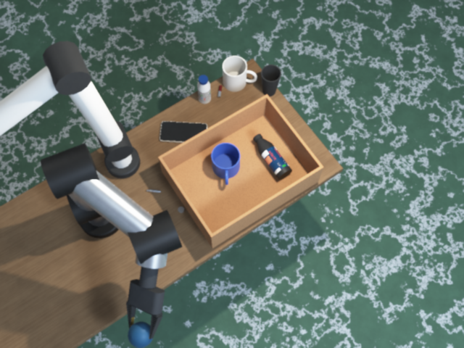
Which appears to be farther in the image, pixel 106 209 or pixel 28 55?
pixel 28 55

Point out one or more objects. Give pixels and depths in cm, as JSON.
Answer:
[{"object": "bottle", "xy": [204, 89], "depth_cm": 192.4}, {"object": "ball", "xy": [139, 334], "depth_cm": 152.8}]

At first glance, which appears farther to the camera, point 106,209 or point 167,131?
point 167,131

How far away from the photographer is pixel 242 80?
1979mm

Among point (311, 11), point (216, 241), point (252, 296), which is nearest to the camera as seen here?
point (216, 241)

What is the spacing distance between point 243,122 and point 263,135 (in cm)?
8.0

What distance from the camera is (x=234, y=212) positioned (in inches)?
73.12

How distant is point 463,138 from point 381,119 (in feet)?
1.286

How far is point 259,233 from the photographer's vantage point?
8.651ft

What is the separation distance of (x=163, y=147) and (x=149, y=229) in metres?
0.523

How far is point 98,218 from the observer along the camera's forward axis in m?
1.742

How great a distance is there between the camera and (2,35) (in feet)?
9.957

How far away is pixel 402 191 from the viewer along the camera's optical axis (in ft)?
8.905

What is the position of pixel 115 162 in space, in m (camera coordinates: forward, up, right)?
(1.843, 0.035, -0.360)

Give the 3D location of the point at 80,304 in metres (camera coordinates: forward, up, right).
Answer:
(1.748, -0.384, -0.446)

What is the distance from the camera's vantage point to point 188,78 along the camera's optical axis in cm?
294.0

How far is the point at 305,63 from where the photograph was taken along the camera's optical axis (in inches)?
117.17

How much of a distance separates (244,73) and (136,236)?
2.424 ft
